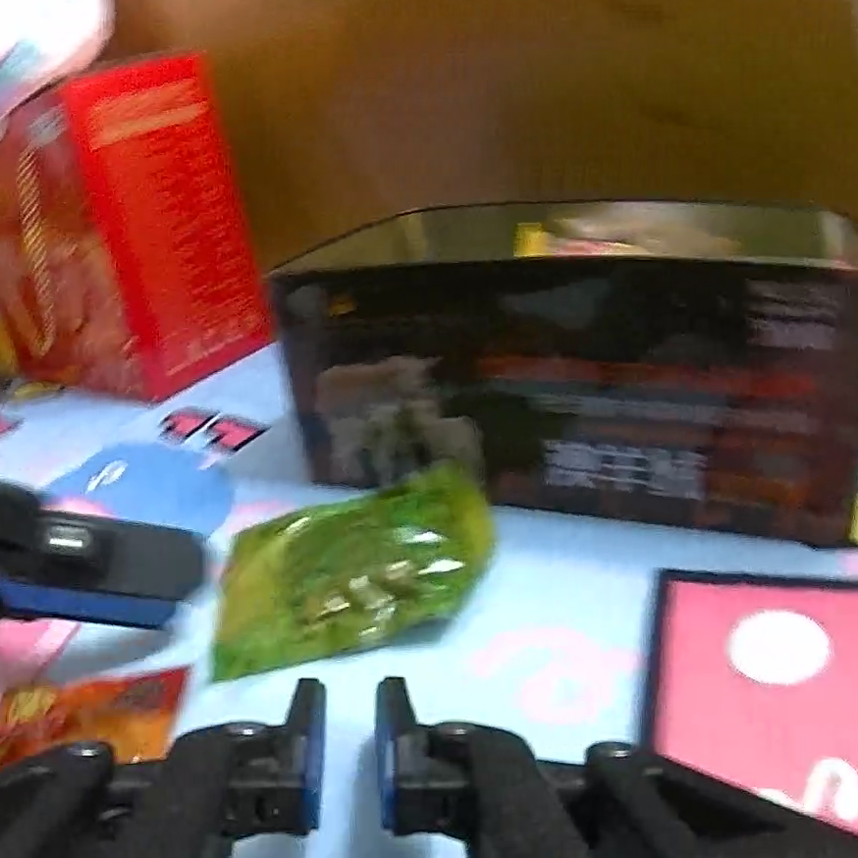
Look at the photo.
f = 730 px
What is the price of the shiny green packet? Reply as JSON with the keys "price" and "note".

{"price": null, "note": "The price can't be told from the photo."}

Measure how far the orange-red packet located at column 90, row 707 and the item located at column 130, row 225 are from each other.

0.277 metres

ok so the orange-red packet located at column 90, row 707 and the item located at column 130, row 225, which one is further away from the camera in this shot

the item located at column 130, row 225

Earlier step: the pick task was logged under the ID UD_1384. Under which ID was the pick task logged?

UD_1384

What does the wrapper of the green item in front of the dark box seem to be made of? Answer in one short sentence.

It seems to be made of thin, shiny plastic film.

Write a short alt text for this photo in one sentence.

A gripper's view of colourful packaged items and a dark box on a patterned light blue surface.

